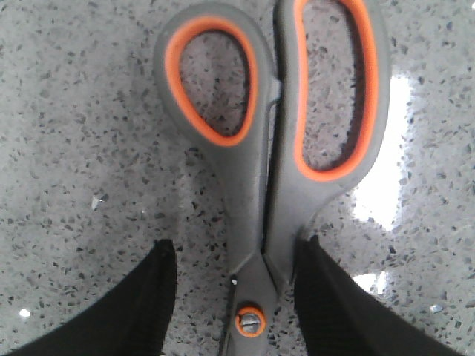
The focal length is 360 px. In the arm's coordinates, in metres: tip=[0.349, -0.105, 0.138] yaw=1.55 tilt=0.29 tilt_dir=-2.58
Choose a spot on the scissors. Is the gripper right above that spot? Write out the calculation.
Scissors: at (246, 178)
Where the gripper would land: (241, 253)
Offset right in the image ≈ 0.000 m
Offset up in the image ≈ 0.026 m
Image right, in the arm's axes = (cos(yaw), sin(yaw)) = (cos(1.55), sin(1.55)) = (0.021, 1.000)
Image up, in the arm's axes = (-sin(yaw), cos(yaw)) = (-1.000, 0.021)
Move = offset right × image right + offset up × image up = 0.000 × (0.021, 1.000) + 0.026 × (-1.000, 0.021) = (-0.026, 0.001) m
Target = tip + move = (0.349, -0.105) + (-0.026, 0.001) = (0.323, -0.104) m
Distance to move = √((-0.026)² + 0.001²) = 0.026 m
Lined up (within 0.02 m)? 0.026 ≥ 0.02, so no
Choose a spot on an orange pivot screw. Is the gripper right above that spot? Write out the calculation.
Orange pivot screw: at (251, 321)
Where the gripper would land: (241, 253)
Offset right in the image ≈ 0.004 m
Offset up in the image ≈ -0.024 m
Image right, in the arm's axes = (cos(yaw), sin(yaw)) = (cos(1.55), sin(1.55)) = (0.021, 1.000)
Image up, in the arm's axes = (-sin(yaw), cos(yaw)) = (-1.000, 0.021)
Move = offset right × image right + offset up × image up = 0.004 × (0.021, 1.000) + (-0.024) × (-1.000, 0.021) = (0.024, 0.003) m
Target = tip + move = (0.349, -0.105) + (0.024, 0.003) = (0.373, -0.102) m
Distance to move = √(0.024² + 0.003²) = 0.024 m
Lined up (within 0.02 m)? 0.024 ≥ 0.02, so no
